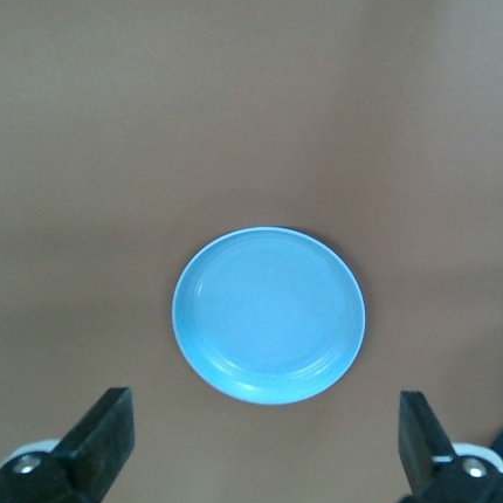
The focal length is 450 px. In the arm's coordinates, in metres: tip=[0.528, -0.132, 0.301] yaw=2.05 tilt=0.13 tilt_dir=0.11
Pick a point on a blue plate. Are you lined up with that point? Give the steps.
Blue plate: at (269, 305)
Spot straight below the gripper: (300, 224)
Gap right in the image ≈ -0.033 m
Gap up in the image ≈ -0.088 m
Image right, in the arm's axes = (cos(yaw), sin(yaw)) = (cos(2.05), sin(2.05)) = (-0.461, 0.887)
Image up, in the arm's axes = (-sin(yaw), cos(yaw)) = (-0.887, -0.461)
Move = gap right × image right + gap up × image up = -0.033 × (-0.461, 0.887) + (-0.088) × (-0.887, -0.461) = (0.093, 0.011) m
New position = tip + move = (0.528, -0.132) + (0.093, 0.011) = (0.621, -0.121) m
Distance to move = √(0.093² + 0.011²) = 0.094 m
Lined up (within 0.02 m)? 0.094 ≥ 0.02, so no
